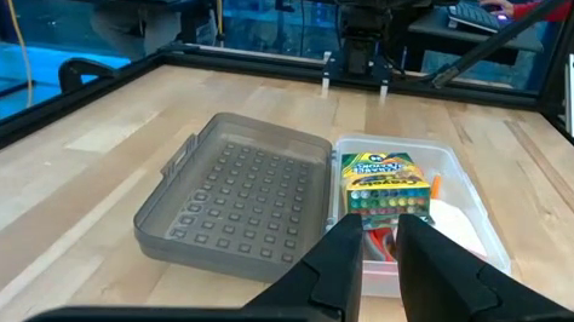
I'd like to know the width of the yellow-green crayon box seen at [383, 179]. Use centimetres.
About 6.9 centimetres
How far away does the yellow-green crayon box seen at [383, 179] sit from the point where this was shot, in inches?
About 13.1 inches
